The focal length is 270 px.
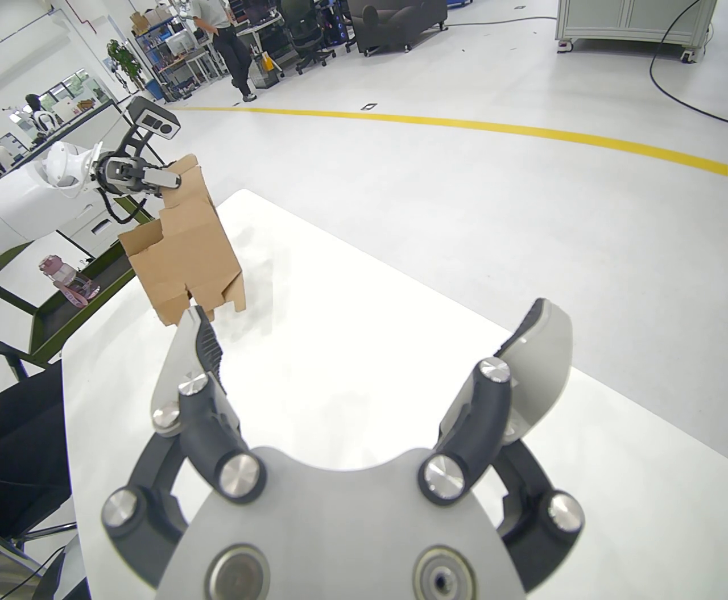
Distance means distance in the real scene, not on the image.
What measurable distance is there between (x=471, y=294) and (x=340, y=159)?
141.3 cm

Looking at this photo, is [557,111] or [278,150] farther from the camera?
[278,150]

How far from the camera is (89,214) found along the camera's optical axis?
1.25 m

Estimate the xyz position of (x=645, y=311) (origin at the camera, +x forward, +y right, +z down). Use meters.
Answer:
(0.794, 0.922, 0.089)

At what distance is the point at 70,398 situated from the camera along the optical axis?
1.541 ft

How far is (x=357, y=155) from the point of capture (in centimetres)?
189.9

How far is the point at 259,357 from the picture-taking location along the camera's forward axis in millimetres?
404

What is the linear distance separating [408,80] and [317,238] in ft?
8.95

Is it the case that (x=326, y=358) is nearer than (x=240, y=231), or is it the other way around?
(x=326, y=358)

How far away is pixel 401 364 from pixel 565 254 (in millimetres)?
1032

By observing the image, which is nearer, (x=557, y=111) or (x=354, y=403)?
(x=354, y=403)

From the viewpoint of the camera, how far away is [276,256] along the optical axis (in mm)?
520

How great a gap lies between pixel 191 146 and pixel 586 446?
3343mm

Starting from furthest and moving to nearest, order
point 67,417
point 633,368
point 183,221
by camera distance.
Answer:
1. point 633,368
2. point 67,417
3. point 183,221

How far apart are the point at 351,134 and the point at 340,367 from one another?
2.19 meters

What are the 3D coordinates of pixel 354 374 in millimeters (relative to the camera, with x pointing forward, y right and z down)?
(346, -5, 114)

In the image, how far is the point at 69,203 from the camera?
1178 millimetres

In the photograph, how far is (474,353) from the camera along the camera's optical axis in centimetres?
31.3

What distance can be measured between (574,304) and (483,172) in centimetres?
87.1

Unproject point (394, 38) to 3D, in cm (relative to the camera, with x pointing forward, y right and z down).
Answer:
(274.1, 39.4, -259.6)

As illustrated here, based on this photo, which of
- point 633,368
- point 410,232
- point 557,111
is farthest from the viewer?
point 557,111

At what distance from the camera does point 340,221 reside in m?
1.50

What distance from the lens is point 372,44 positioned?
2866mm
